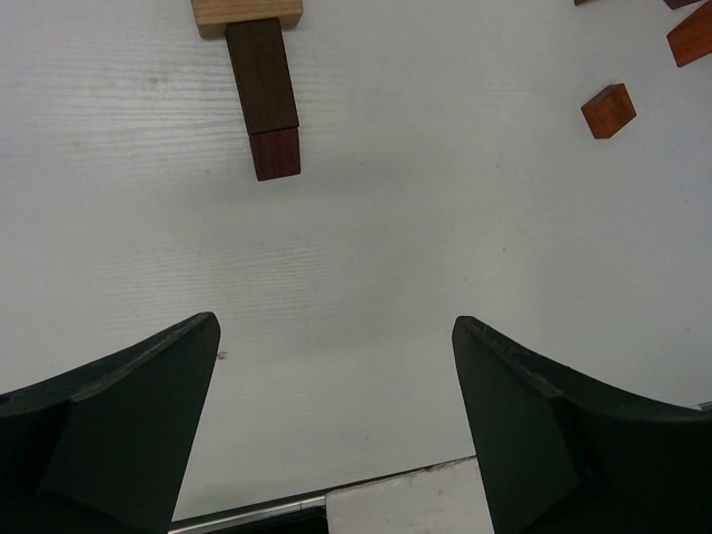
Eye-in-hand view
Horizontal centring check: should the reddish-brown block at (609, 110) move left or right, with the camera held still? left
Horizontal direction for moving the reddish-brown block at (609, 110) to the dark brown block at (275, 149)? (left/right) left
If the gripper travels 4 inches the way it's pointing, do its fingertips stop short of the point level with the dark brown block at (275, 149)? Yes or no? yes
